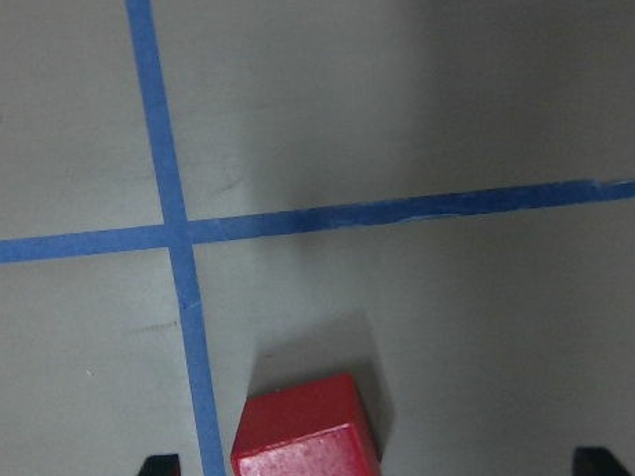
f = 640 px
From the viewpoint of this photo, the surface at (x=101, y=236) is 26 cm away.
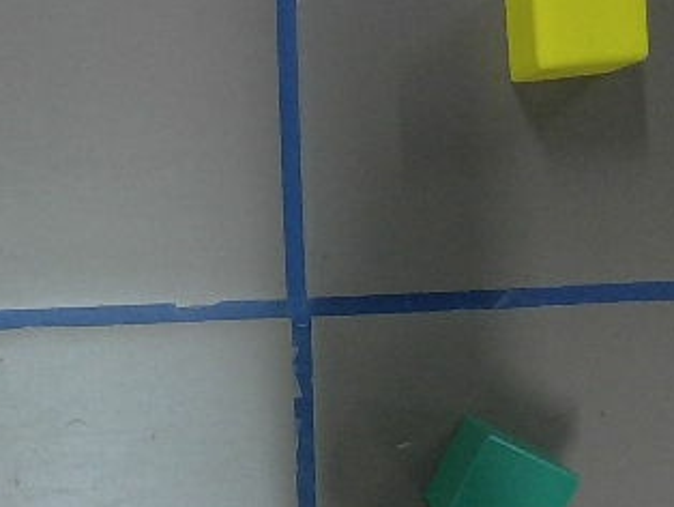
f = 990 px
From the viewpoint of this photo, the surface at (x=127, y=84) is 49 cm away.
